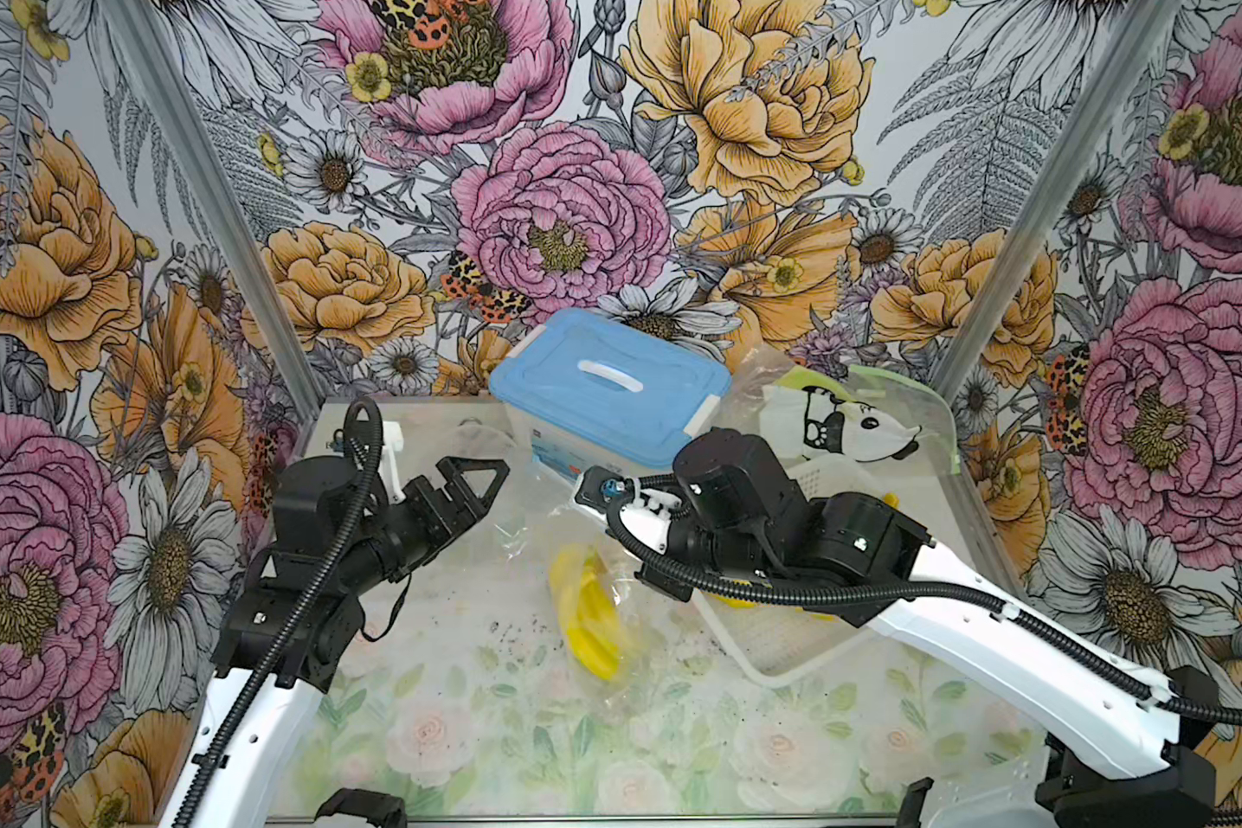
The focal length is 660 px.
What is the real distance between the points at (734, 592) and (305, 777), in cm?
69.7
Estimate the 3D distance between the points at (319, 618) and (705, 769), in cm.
55.6
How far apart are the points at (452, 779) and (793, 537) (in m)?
0.580
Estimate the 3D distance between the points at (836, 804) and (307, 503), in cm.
71.4
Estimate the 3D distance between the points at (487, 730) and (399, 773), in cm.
11.7
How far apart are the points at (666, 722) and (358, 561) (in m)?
0.499
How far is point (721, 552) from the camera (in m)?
0.520
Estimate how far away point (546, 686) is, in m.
0.896
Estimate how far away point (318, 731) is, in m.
0.863
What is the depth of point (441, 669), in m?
0.911
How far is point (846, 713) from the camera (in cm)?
87.2
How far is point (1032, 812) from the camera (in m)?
0.503
